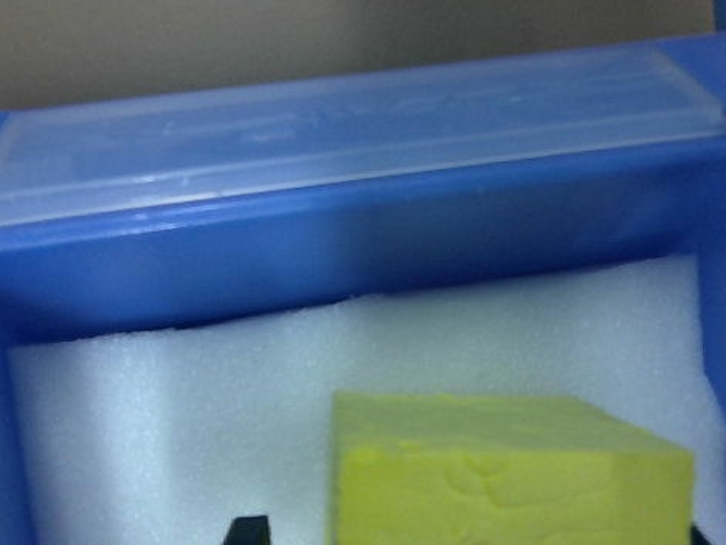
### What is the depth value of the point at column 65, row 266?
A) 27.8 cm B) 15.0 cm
B

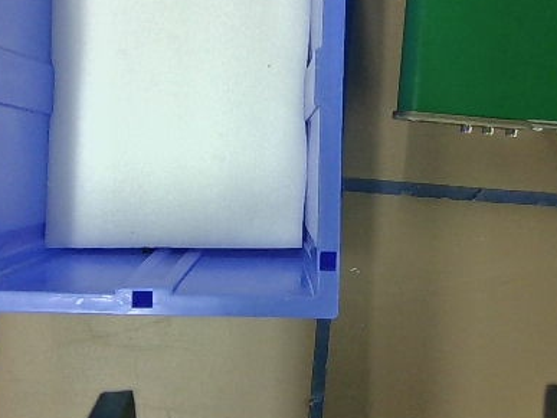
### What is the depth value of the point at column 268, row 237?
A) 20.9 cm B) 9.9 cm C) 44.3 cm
C

